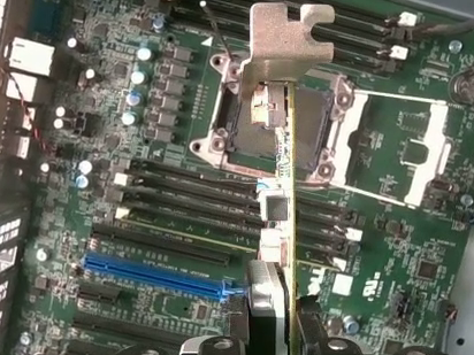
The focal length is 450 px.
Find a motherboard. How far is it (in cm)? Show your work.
Position in the image: (152, 164)
Edge pixels: (34, 163), (464, 247)
Apparent size = √((464 − 34)² + (247 − 163)²) = 438 px
Real size ≈ 28.8 cm
Depth = focal length × real size ÷ apparent size = 450 × 28.8 ÷ 438 = 29.6 cm
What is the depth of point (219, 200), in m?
0.292
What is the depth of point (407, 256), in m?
0.303
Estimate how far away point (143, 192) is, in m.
0.289
